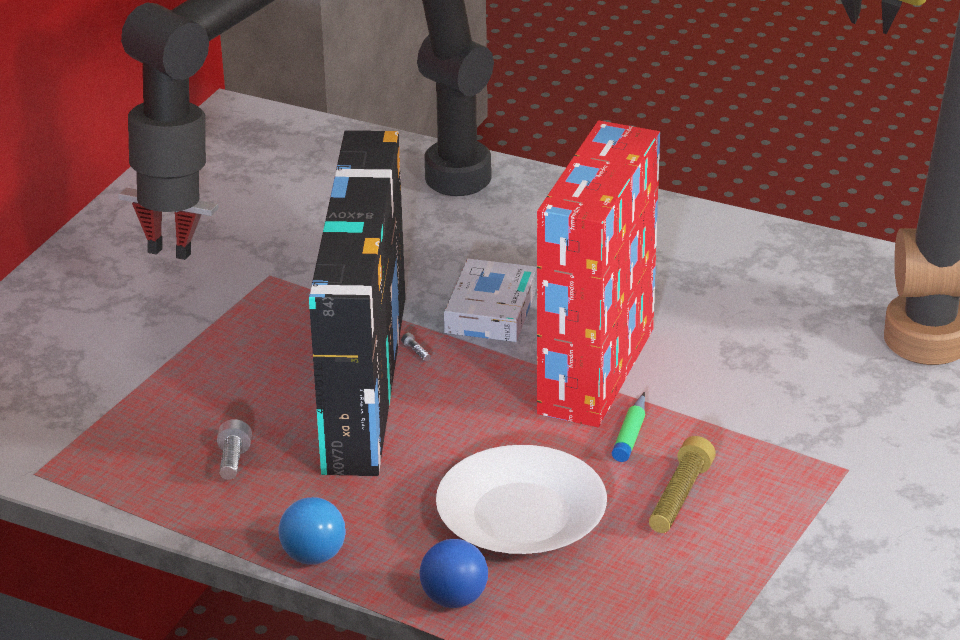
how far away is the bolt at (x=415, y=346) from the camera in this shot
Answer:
2.19 meters
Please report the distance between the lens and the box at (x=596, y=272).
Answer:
2.00 meters
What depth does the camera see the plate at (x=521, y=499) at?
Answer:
2.01 meters
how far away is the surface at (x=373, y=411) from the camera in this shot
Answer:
2.01 meters
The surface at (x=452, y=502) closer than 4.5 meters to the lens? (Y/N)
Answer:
Y
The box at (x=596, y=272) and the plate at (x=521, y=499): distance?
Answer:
0.21 meters
